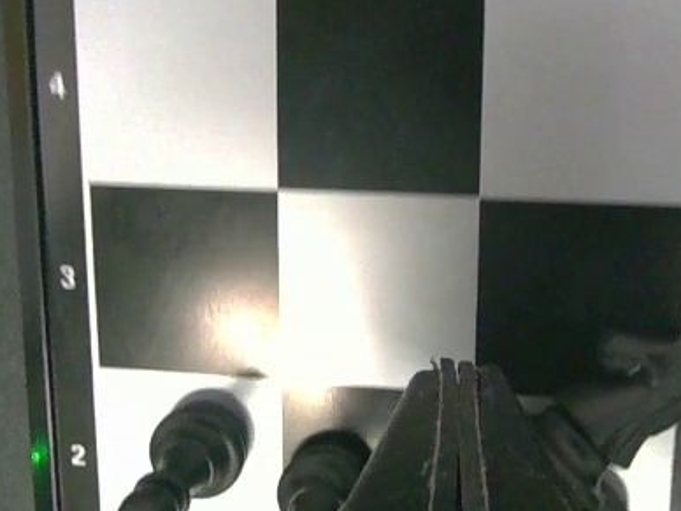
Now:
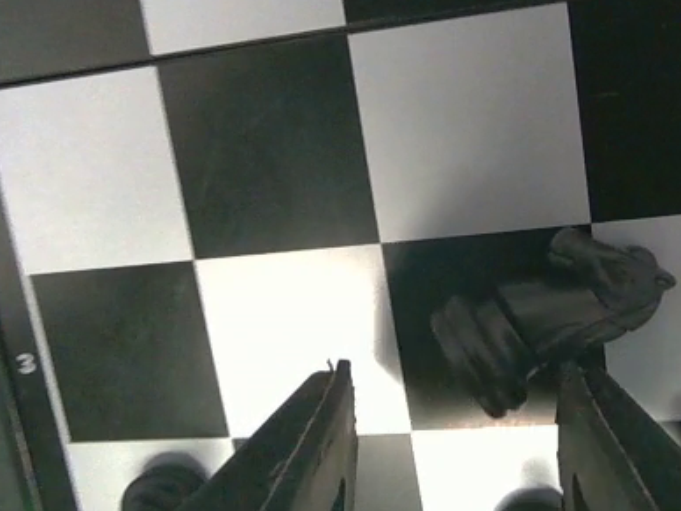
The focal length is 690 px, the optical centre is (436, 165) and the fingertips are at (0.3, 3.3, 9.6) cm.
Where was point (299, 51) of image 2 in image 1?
out of view
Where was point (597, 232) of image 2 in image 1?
out of view
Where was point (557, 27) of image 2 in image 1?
out of view
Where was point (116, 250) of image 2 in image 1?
[194, 168]
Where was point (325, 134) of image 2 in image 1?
[443, 81]
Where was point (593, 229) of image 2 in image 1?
out of view
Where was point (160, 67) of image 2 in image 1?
out of view
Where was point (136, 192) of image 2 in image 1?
[228, 111]
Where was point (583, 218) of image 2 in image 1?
out of view
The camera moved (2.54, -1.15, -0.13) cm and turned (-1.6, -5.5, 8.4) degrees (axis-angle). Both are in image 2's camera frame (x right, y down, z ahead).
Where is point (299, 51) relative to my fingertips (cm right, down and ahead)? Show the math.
Match in image 1: out of view, so can't triangulate
Depth ≈ 10.2 cm
Right of the camera = (x - centre x) · depth / focal length = (299 - 436) · 10.2 / 690 = -2.0 cm
Down from the camera = (y - centre y) · depth / focal length = (51 - 165) · 10.2 / 690 = -1.7 cm
From the fingertips = (right, down, depth) - fingertips = (-2.0, -1.7, 10.2) - (0.3, 3.3, 9.6) = (-2.3, -5.0, 0.6) cm
Is that point where the fingertips would close? no
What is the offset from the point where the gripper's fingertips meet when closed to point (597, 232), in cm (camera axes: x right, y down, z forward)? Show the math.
Match in image 1: out of view, so can't triangulate
Depth ≈ 9.9 cm
Right of the camera = (x - centre x) · depth / focal length = (597 - 436) · 9.9 / 690 = 2.3 cm
Down from the camera = (y - centre y) · depth / focal length = (232 - 165) · 9.9 / 690 = 1.0 cm
From the fingertips = (right, down, depth) - fingertips = (2.3, 1.0, 9.9) - (0.3, 3.3, 9.6) = (2.0, -2.3, 0.3) cm
Is that point where the fingertips would close? no
